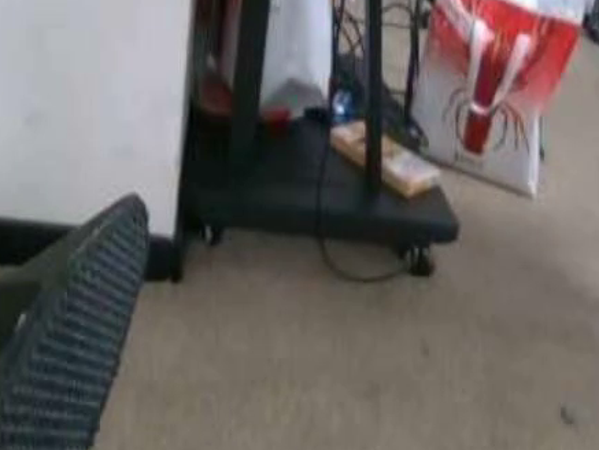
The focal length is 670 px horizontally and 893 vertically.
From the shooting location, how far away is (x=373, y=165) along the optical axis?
1023mm

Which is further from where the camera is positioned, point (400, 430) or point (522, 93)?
point (522, 93)

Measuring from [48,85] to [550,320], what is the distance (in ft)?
2.410

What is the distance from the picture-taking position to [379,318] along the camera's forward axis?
92.4 cm

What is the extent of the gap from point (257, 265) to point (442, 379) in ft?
0.945

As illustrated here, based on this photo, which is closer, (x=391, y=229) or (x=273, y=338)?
(x=273, y=338)

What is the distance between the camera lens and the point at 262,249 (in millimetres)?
1013

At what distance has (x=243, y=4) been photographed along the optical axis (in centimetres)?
90.6

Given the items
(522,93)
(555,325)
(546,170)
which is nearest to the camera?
(555,325)

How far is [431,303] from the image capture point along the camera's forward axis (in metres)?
0.969

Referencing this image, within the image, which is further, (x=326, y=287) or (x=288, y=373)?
(x=326, y=287)

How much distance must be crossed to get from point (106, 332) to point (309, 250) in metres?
0.927

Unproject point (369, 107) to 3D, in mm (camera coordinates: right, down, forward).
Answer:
(107, -131, 987)

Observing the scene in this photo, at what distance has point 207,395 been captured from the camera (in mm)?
761

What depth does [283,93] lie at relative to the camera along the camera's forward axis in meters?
1.074

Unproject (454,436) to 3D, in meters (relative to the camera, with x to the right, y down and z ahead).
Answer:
(0.180, 0.181, 0.771)

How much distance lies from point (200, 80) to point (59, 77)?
0.341 metres

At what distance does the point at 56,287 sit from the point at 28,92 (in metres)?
0.782

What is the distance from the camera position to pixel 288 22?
1015mm

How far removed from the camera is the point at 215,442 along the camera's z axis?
2.346 feet

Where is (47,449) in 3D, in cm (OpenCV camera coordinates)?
(-3.0, 2.0, 8.7)

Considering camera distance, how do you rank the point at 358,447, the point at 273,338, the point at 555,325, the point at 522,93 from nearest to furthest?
the point at 358,447 < the point at 273,338 < the point at 555,325 < the point at 522,93

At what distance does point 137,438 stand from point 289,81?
503 mm
